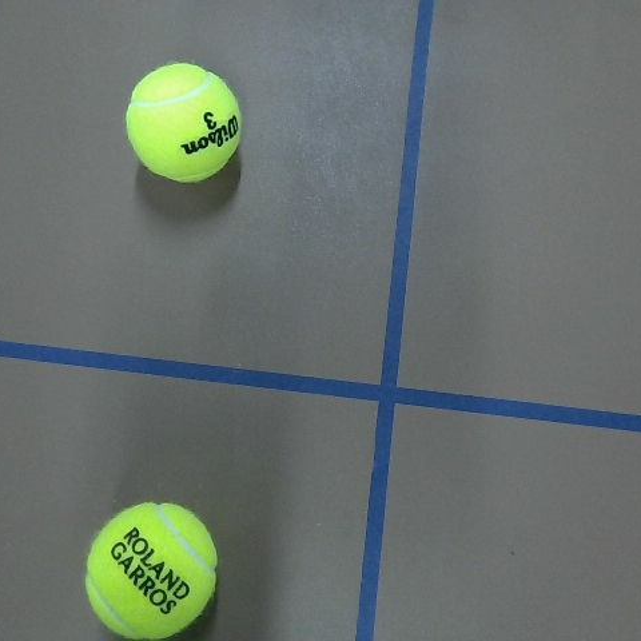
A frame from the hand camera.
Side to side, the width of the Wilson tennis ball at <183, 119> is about 6.5 centimetres.
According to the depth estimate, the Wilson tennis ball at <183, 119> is 35.0 centimetres from the camera.
